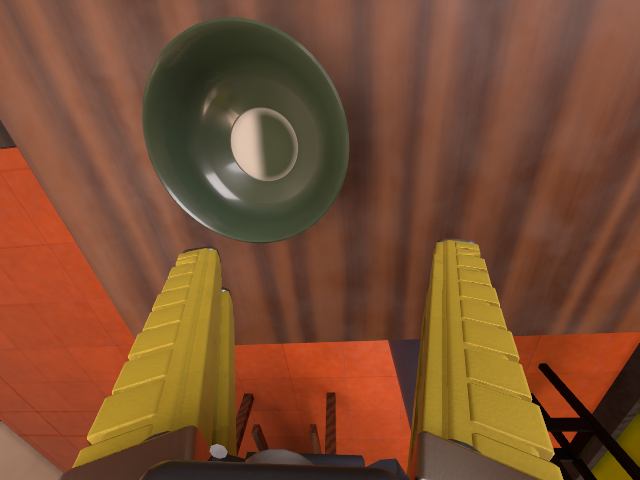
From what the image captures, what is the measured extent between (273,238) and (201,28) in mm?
139

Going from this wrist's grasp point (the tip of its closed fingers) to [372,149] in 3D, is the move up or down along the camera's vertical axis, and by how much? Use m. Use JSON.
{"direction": "up", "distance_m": 0.102}

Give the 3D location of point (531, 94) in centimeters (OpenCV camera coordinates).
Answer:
(17.0, -11.7, 19.0)

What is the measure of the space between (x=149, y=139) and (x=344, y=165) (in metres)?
0.140

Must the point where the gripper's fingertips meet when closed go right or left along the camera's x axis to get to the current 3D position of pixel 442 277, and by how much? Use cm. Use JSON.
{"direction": "right", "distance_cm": 4.9}

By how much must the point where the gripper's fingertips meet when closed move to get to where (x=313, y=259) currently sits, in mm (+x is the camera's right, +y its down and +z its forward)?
(-10, 2, 122)

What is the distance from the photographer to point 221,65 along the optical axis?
17.0cm

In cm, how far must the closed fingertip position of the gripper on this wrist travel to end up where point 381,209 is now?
12.1

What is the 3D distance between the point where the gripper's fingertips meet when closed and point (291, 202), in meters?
0.097

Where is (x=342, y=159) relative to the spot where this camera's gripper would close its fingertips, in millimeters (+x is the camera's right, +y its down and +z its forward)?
(13, -77, 22)

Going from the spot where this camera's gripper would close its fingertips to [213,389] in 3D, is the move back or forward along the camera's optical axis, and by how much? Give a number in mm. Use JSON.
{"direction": "back", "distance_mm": 73}

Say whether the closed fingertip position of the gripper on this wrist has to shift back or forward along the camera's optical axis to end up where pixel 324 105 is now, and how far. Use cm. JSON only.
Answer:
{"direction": "forward", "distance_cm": 2.6}

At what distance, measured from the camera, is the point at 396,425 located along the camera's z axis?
1.725 m

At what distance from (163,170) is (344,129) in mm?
139

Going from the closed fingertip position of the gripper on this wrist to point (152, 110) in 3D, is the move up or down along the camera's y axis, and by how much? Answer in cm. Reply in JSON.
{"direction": "up", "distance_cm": 10.9}

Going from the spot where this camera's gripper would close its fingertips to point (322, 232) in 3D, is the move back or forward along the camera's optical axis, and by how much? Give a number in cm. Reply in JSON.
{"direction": "forward", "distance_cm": 10.7}

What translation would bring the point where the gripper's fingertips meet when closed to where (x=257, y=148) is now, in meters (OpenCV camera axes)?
(-0.059, -0.103, 0.066)

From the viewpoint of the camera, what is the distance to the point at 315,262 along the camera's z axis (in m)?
0.269

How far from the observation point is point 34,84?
0.205m

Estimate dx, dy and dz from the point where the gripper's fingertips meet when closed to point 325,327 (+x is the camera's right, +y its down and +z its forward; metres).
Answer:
(0.004, 0.096, 0.166)
